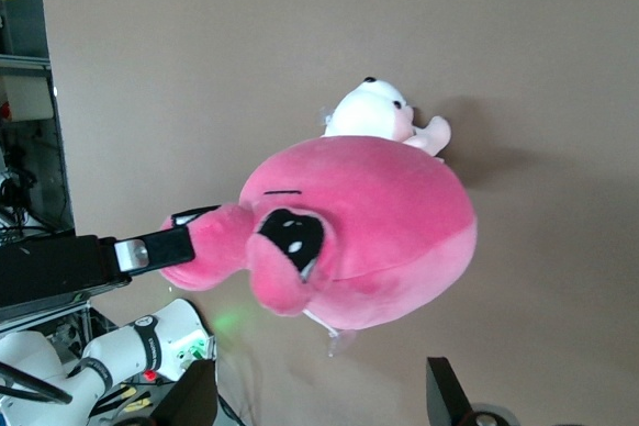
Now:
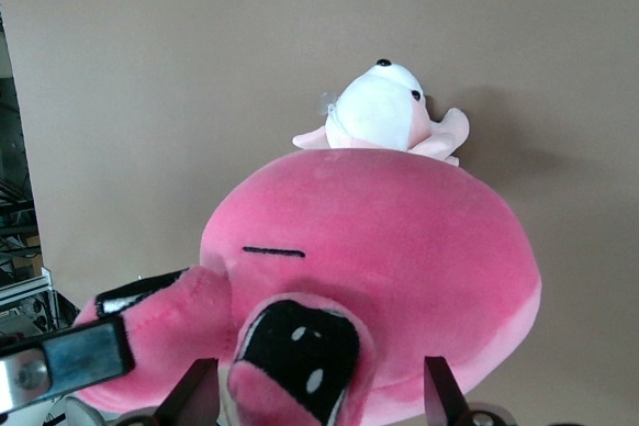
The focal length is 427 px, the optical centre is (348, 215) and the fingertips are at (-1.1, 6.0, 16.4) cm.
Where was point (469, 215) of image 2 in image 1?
[415, 174]
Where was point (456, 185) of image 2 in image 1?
[411, 156]
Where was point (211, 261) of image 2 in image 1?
[244, 203]
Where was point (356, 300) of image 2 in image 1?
[329, 215]
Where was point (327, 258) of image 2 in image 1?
[315, 193]
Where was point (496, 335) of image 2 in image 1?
[429, 252]
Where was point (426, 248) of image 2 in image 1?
[379, 189]
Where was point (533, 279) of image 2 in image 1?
[465, 220]
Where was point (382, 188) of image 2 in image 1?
[356, 154]
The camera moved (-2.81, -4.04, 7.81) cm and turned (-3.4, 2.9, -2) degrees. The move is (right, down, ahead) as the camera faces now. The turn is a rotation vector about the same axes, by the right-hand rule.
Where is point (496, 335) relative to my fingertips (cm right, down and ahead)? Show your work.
Match in image 1: (429, 252)
Lens distortion: small
With the camera's turn undone = (429, 252) rotated by (3.4, -2.9, 2) degrees = (406, 229)
Shift in y = 229 − 335 = -106 px
Pixels from centre = 229 − 215 = 14 px
Depth = (focal length × move down − pixels from centre × move ahead) / shift = (427 × (-4.04) − 14 × 7.81) / (-106) = (-1725.08 − 109.34) / (-106) = -1834.42 / (-106) = 17.3 cm
Right of the camera = (x − centre x) × depth / focal length = (496 − 348) × 17.3 / 427 = 6.0 cm
Down from the camera = (y − centre y) × depth / focal length = (335 − 215) × 17.3 / 427 = 4.9 cm
Offset = (right, down, depth) − fingertips = (6.0, 4.9, 17.3) − (-1.1, 6.0, 16.4) = (7.1, -1.1, 0.9) cm
Between the fingers? no
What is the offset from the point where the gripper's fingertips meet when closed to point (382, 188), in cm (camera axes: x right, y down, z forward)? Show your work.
Match in image 1: (356, 154)
Lens distortion: small
With the camera's turn undone = (356, 154) rotated by (3.4, -2.9, 2) degrees = (337, 128)
Shift in y = 128 − 188 = -60 px
Pixels from centre = 128 − 215 = -87 px
Depth = (focal length × move down − pixels from centre × move ahead) / shift = (427 × (-4.04) − (-87) × 7.81) / (-60) = (-1725.08 − (-679.47)) / (-60) = -1045.61 / (-60) = 17.4 cm
Right of the camera = (x − centre x) × depth / focal length = (382 − 348) × 17.4 / 427 = 1.4 cm
Down from the camera = (y − centre y) × depth / focal length = (188 − 215) × 17.4 / 427 = -1.1 cm
Offset = (right, down, depth) − fingertips = (1.4, -1.1, 17.4) − (-1.1, 6.0, 16.4) = (2.5, -7.1, 1.0) cm
Between the fingers? no
